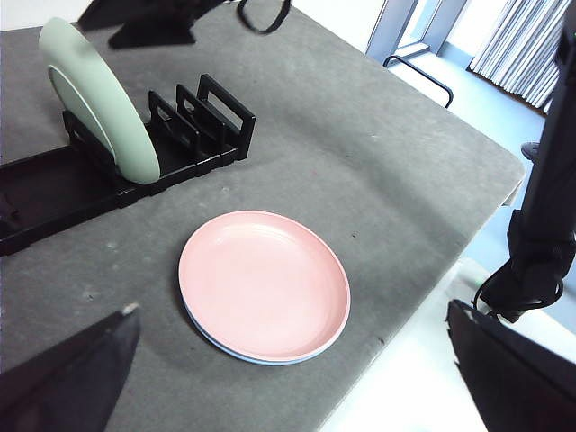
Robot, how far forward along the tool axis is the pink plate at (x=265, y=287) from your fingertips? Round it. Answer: The pink plate at (x=265, y=287): 33cm.
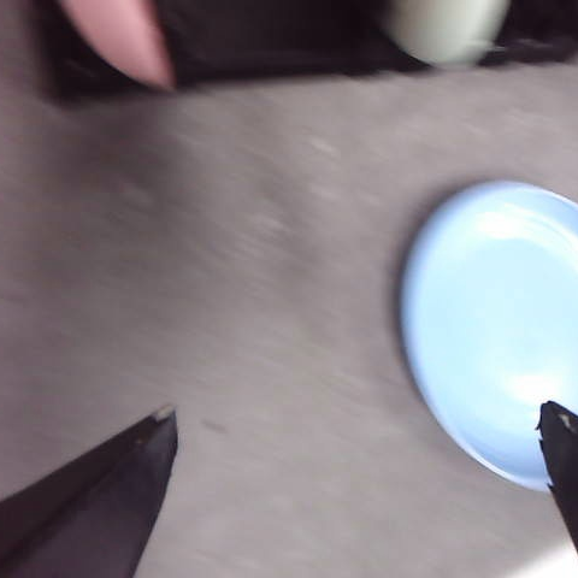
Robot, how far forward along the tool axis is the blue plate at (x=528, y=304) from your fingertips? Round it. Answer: The blue plate at (x=528, y=304): 26cm.
